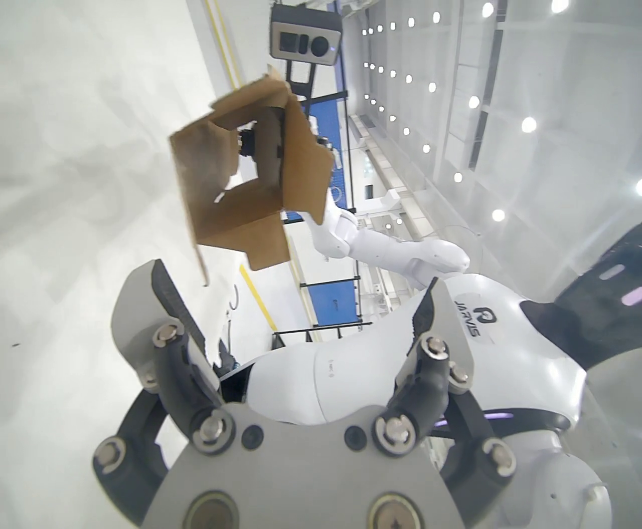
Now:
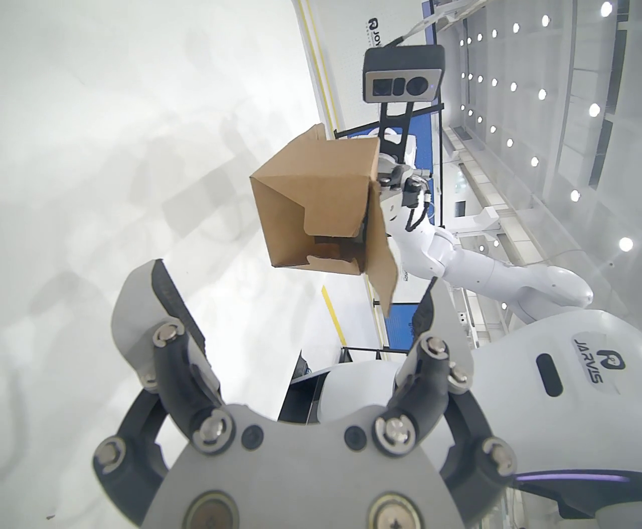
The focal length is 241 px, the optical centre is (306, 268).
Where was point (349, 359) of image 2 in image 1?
[281, 345]
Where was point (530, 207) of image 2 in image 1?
[424, 189]
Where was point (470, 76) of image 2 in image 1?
[372, 66]
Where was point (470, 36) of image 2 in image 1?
[371, 26]
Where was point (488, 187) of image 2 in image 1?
[390, 172]
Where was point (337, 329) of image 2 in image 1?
[266, 315]
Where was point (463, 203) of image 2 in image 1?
[371, 187]
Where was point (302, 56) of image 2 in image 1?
[189, 23]
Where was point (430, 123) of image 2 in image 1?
[336, 110]
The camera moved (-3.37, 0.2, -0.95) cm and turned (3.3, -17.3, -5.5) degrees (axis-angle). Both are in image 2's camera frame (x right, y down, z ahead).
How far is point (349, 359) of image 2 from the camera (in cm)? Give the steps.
Same point in image 1: (281, 345)
Lens distortion: small
Corrected for the turn = (281, 345) rotated by (-3.3, 17.3, 5.5) degrees = (346, 362)
Shift in x = 346 - 349 = -3 px, too small to triangulate
Depth by eye ~ 262.4 cm
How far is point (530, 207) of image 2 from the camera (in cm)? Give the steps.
Same point in image 1: (424, 189)
Lens distortion: too large to triangulate
Depth by eye ~ 447.2 cm
